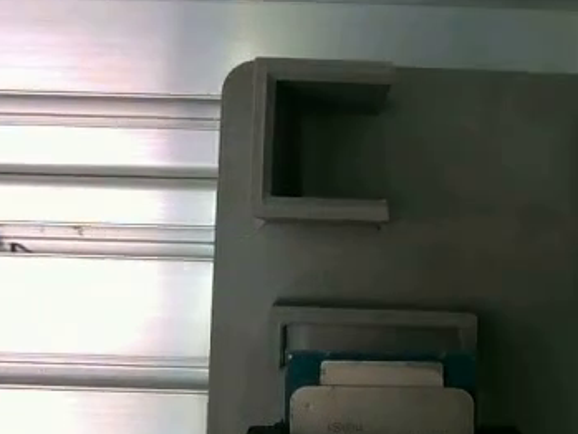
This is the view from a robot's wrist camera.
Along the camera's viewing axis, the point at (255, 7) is 20.1 centimeters out.
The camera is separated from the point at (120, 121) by 20.5 centimeters.
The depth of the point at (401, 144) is 19.1 centimeters.
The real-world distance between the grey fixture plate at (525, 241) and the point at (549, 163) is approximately 2.4 centimeters.
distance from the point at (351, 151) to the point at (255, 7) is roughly 5.4 centimeters
